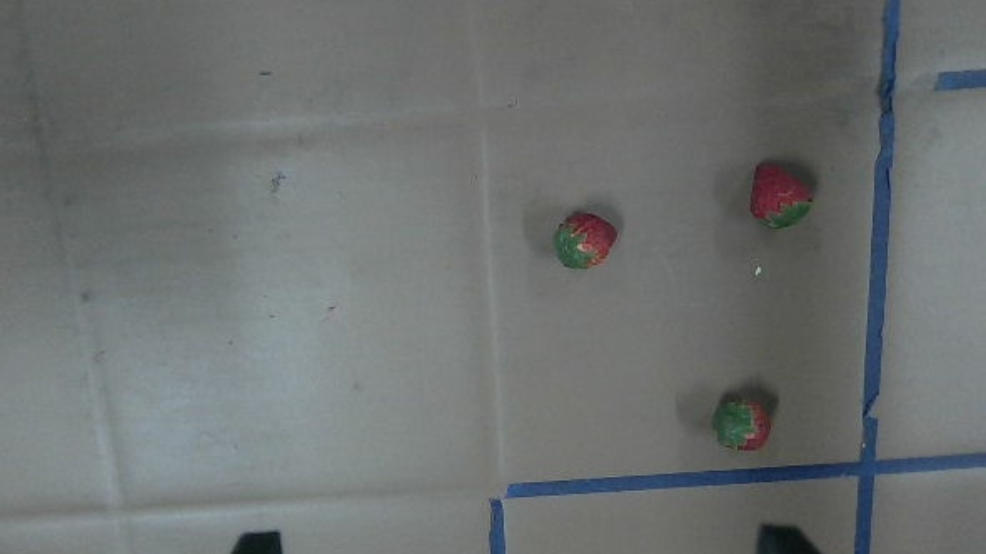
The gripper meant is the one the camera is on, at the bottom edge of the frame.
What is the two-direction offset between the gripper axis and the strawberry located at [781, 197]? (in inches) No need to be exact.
6 to the right and 3 up
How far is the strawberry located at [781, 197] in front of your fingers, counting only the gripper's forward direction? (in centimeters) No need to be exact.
28
